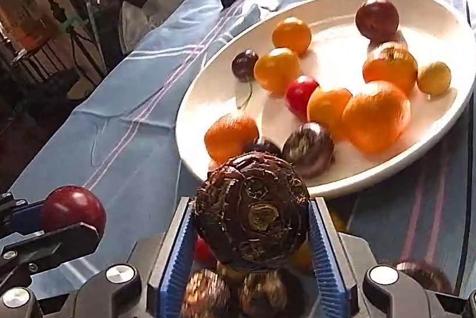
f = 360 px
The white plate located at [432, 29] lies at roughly 27.3 cm from the camera.
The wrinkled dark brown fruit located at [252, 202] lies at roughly 11.0 cm from the camera.
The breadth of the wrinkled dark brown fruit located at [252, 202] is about 3.8 cm.
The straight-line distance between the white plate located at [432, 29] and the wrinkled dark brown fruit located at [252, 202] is 24.6 cm.
